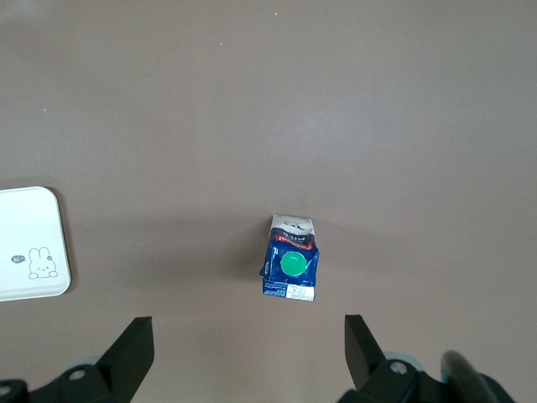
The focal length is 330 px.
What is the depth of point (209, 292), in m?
0.656
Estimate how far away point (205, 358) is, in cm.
67.4
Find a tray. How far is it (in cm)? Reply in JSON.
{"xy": [26, 243], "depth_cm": 63.7}
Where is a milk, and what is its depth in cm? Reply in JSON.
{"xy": [289, 269], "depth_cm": 43.2}
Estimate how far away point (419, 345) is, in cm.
66.2
